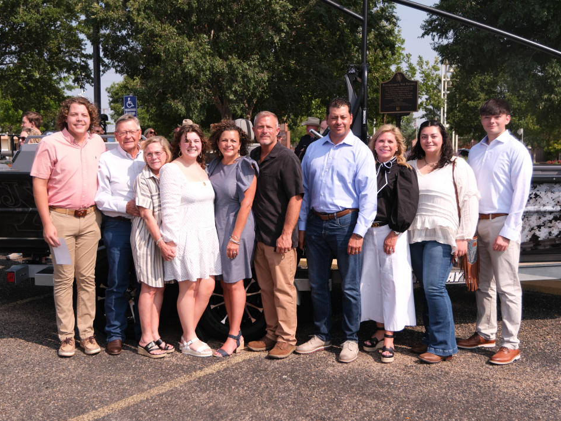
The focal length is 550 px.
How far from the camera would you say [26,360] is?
13.8ft

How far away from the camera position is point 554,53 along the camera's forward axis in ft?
22.0

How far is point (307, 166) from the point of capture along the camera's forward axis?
14.3ft

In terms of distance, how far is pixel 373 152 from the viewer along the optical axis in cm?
449

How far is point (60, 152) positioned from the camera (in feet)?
13.8

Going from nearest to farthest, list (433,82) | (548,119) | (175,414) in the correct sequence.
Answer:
(175,414)
(548,119)
(433,82)

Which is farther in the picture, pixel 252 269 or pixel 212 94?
pixel 212 94

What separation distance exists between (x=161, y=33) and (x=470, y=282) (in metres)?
14.2

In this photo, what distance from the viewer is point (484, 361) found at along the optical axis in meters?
4.19

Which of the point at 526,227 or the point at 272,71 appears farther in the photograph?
the point at 272,71

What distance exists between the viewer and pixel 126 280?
174 inches

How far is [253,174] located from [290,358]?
4.78ft

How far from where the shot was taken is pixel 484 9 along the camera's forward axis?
19.0 metres

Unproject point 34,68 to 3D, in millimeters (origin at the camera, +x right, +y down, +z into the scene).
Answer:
(-9512, -5502, 21109)

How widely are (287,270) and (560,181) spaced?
2.38 metres

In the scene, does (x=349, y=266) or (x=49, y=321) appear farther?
(x=49, y=321)

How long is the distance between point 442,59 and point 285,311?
18885 mm

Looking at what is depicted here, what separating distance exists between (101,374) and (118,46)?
54.5ft

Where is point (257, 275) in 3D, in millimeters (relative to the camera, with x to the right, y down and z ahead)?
(-188, 520, 4402)

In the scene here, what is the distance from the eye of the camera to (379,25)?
19.5 m

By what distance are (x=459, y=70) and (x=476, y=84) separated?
23.0 feet

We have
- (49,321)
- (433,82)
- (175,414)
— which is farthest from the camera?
(433,82)

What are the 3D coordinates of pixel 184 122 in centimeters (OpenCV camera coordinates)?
(-79, -73, 450)
